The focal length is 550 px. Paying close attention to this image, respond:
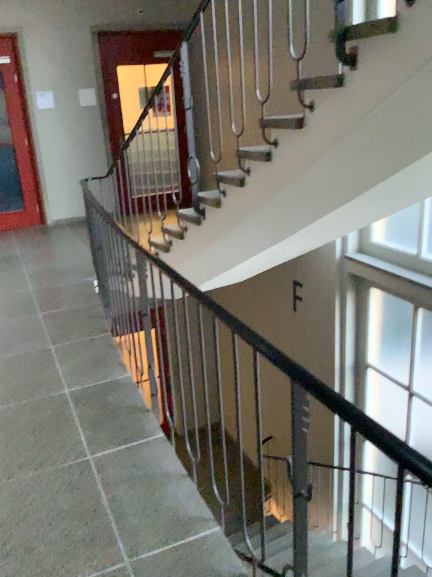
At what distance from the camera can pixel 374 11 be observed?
1.85 m

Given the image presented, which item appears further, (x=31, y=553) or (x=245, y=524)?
(x=31, y=553)

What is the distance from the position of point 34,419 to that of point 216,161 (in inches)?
68.1

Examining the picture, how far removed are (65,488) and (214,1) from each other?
246 cm

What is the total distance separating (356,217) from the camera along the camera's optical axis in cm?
332

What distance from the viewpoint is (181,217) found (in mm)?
3763

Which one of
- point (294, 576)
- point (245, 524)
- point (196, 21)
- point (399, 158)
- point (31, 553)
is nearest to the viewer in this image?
point (294, 576)

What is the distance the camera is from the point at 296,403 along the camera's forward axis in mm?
1371

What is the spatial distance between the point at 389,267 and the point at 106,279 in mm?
2505

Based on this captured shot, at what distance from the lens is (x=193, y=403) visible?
2.09m

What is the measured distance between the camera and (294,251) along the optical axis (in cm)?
386

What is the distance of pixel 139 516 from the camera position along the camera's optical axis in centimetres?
217

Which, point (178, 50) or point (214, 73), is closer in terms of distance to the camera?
point (214, 73)

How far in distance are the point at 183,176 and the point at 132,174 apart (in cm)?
83

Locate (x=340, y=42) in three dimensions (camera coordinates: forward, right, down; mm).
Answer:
(2006, 461, -908)

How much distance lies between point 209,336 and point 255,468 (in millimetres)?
492

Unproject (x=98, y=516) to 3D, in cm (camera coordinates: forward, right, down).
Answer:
(219, -47, 91)

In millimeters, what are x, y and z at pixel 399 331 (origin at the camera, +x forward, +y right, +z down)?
(4933, 1647, 383)

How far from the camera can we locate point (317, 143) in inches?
92.5

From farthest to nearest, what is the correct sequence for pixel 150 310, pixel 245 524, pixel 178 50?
pixel 178 50, pixel 150 310, pixel 245 524

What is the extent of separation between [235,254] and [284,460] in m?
2.37

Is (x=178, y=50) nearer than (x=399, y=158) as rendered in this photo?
No

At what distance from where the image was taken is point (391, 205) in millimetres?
3100
